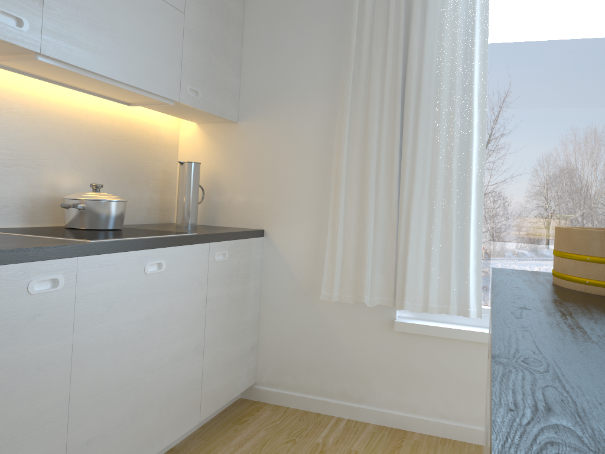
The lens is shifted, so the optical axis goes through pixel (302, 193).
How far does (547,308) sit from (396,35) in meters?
1.99

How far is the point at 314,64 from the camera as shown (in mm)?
2860

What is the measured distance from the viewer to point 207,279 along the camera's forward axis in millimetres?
2364

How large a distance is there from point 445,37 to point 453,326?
55.5 inches

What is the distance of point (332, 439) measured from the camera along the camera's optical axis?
2475mm

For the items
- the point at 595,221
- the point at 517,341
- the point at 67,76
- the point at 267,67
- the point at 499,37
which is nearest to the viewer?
the point at 517,341

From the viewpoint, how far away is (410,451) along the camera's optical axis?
7.85ft

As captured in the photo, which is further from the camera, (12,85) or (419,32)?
(419,32)

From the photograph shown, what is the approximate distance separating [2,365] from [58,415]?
29 cm

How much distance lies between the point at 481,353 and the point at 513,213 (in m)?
0.70

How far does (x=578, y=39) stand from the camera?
8.22 feet

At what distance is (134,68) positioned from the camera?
2130 millimetres

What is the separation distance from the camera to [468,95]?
2525 mm

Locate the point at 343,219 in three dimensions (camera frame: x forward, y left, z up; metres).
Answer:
(2.71, -0.21, -0.13)

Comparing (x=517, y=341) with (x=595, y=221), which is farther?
(x=595, y=221)

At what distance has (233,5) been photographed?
2889mm

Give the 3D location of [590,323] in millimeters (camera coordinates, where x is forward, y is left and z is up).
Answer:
(805, -444, -200)

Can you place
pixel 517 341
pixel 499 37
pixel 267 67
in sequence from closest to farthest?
pixel 517 341
pixel 499 37
pixel 267 67

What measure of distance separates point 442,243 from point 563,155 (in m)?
0.72

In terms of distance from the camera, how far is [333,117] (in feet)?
9.23

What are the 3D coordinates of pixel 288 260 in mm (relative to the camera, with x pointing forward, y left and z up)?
(2874, 76, -368)

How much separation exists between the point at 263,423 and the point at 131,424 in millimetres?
890
